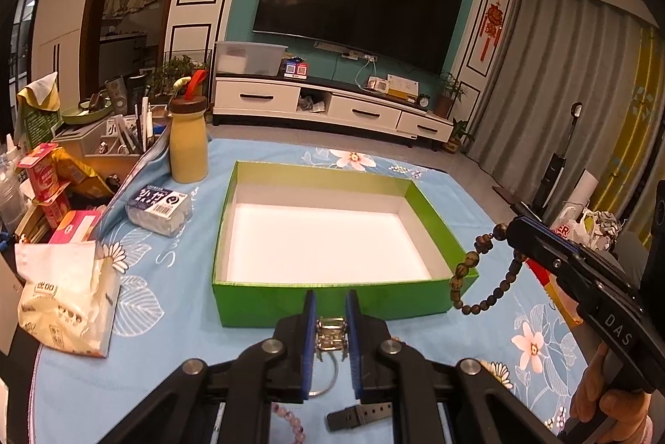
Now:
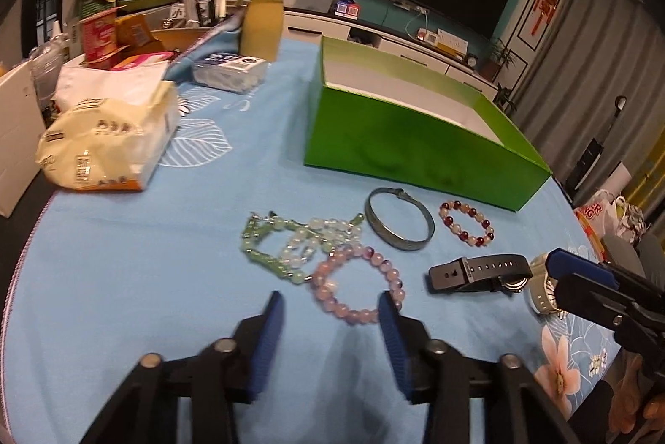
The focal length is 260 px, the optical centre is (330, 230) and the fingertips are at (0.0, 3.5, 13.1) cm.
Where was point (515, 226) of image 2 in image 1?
[445, 328]
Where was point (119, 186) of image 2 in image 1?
[88, 354]
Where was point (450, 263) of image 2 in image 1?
[345, 409]
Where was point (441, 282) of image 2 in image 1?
[338, 424]
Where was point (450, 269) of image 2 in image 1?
[346, 414]
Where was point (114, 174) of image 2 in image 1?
[81, 348]
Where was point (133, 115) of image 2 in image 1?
[81, 304]
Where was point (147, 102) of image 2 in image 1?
[88, 288]
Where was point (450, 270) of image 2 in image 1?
[346, 415]
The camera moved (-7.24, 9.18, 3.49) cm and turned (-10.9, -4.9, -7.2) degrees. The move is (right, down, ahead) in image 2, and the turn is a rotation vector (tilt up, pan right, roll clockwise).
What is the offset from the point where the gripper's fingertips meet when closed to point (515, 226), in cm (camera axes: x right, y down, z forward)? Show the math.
In image 1: (445, 328)
Lens distortion: too large to triangulate
Depth ~ 25.4 cm
Right of the camera ~ 22.3 cm
Down from the camera ~ -0.5 cm
Offset = (right, down, depth) - fingertips = (22.3, -0.5, 25.4) - (0.0, 3.5, 13.1) = (22.3, -4.0, 12.3) cm
Is that point where the fingertips would close? no
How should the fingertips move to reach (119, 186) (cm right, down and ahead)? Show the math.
In image 1: (88, 354)
Lens distortion: too large to triangulate
Depth ~ 14.5 cm
Right of the camera ~ -15.8 cm
Down from the camera ~ -3.3 cm
Offset = (right, down, depth) - fingertips = (-15.8, -3.3, 14.5) - (0.0, 3.5, 13.1) = (-15.8, -6.8, 1.4) cm
Is that point where the fingertips would close? no
